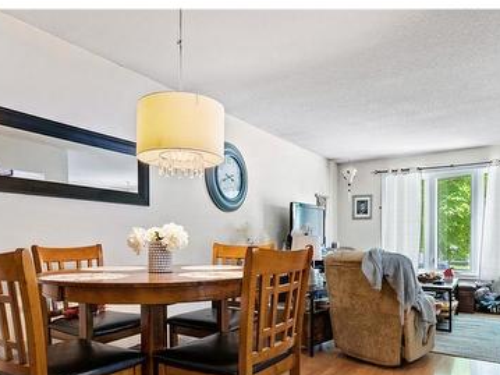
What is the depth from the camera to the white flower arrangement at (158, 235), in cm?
183.4
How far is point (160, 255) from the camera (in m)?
1.829
